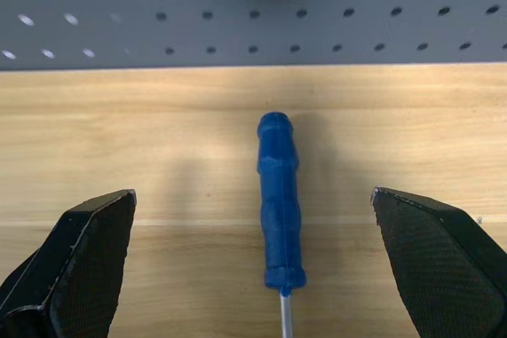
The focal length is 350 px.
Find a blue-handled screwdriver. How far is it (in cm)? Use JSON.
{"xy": [281, 208], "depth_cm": 15.2}
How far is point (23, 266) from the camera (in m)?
0.064
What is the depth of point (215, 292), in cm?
16.0
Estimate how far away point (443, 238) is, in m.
0.070
